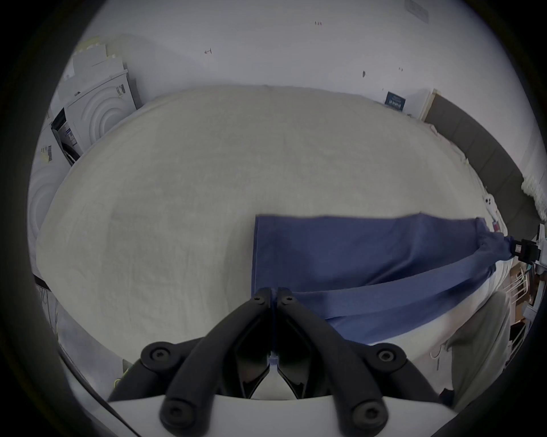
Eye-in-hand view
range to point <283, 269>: 16.9 centimetres
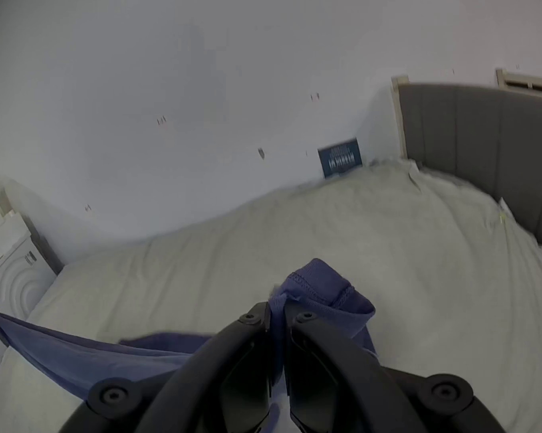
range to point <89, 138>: 80.3 centimetres
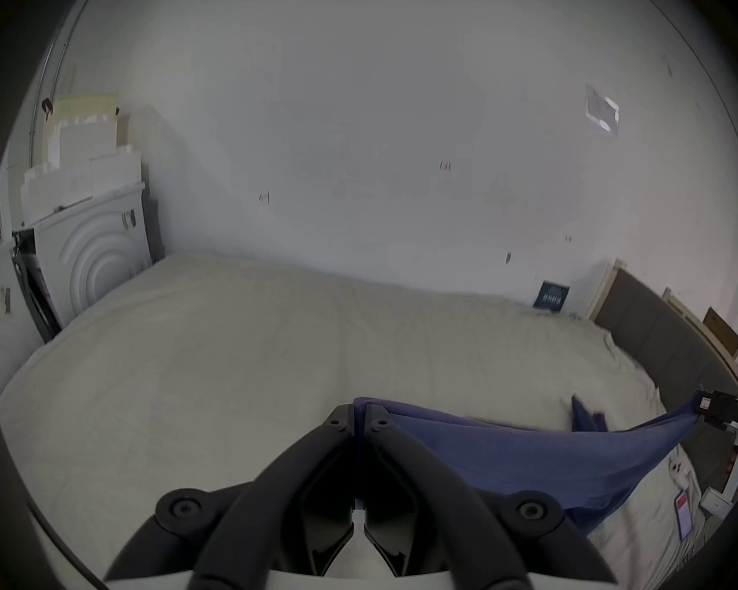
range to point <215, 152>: 77.0 centimetres
